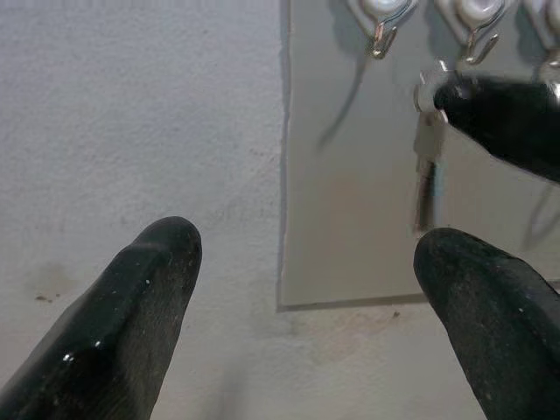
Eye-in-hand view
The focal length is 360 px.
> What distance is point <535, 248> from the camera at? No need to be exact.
around 11 inches
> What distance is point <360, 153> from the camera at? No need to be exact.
around 9 inches
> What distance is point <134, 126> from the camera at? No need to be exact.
around 7 inches
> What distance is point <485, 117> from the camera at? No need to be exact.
around 5 inches
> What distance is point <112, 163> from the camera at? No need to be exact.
around 8 inches
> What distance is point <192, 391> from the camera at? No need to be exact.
around 10 inches
